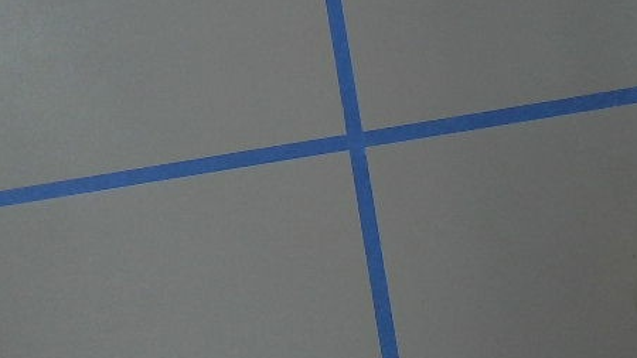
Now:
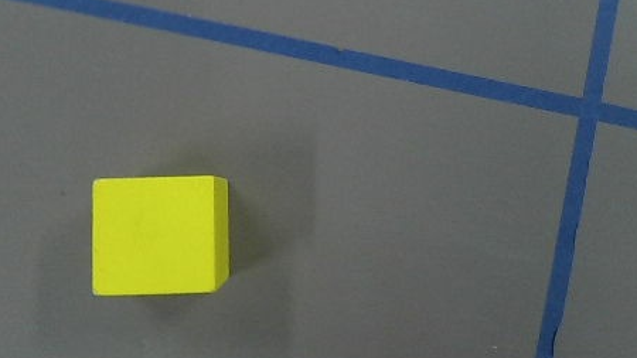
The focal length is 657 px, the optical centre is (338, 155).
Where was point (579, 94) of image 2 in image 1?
out of view
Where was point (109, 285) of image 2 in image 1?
out of view
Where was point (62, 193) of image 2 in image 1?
[632, 256]
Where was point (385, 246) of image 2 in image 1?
out of view
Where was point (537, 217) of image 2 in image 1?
out of view
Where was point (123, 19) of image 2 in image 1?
[617, 104]
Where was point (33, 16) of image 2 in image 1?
[548, 129]
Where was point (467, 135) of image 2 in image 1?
out of view
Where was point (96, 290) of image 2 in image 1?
out of view
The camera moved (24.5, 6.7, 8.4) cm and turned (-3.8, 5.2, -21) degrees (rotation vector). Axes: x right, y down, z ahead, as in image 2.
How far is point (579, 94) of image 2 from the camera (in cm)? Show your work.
Match in image 1: out of view, so can't triangulate
Depth by eye ~ 33.8 cm
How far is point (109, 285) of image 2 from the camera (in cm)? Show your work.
Match in image 1: out of view, so can't triangulate
Depth by eye ~ 27.2 cm
